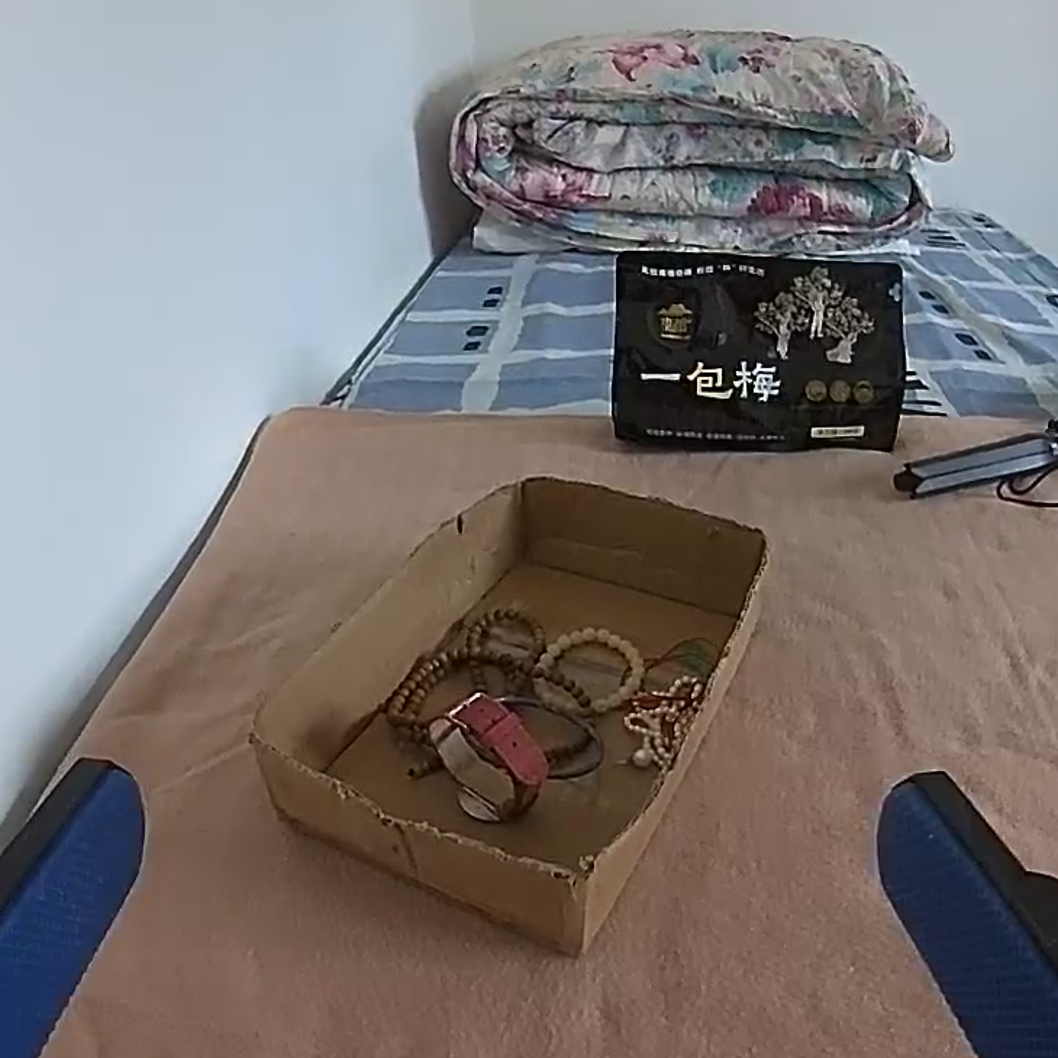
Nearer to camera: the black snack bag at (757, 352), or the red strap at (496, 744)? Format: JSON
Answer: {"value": "red strap"}
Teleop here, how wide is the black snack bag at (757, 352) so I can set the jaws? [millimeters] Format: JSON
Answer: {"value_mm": 154}
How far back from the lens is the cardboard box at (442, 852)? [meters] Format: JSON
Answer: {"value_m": 0.330}
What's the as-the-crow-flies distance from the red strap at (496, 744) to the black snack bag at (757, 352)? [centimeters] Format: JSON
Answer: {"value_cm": 42.7}
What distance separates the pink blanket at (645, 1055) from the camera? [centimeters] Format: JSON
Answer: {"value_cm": 29.6}
